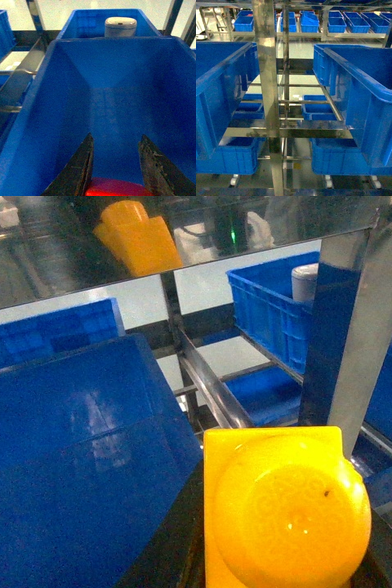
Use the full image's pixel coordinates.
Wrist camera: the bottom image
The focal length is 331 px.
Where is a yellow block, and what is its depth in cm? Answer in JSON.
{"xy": [284, 510], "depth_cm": 6.1}
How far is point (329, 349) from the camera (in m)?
0.206
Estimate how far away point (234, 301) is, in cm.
98.1
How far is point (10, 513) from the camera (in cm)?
49.0
